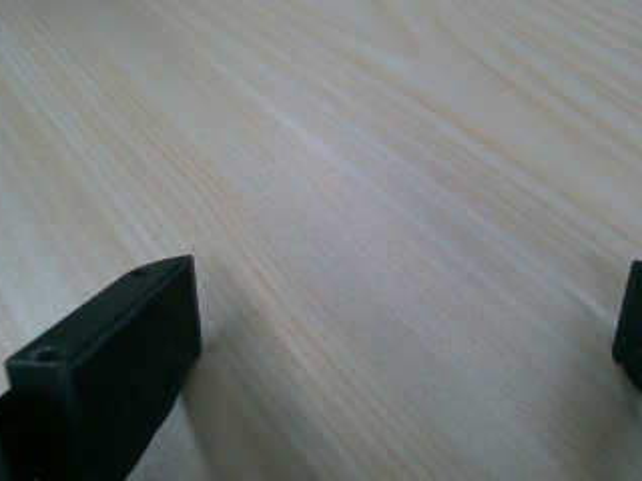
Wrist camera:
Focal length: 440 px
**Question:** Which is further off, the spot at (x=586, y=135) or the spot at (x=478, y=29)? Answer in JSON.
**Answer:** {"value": "spot at (x=478, y=29)"}

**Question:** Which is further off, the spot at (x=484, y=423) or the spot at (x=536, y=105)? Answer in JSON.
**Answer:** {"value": "spot at (x=536, y=105)"}

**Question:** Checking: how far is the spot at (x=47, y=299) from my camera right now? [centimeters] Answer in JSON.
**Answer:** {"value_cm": 11.1}

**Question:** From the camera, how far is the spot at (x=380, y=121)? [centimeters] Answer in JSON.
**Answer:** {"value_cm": 12.7}

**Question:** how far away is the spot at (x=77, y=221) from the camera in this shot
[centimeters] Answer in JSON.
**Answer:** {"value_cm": 12.1}

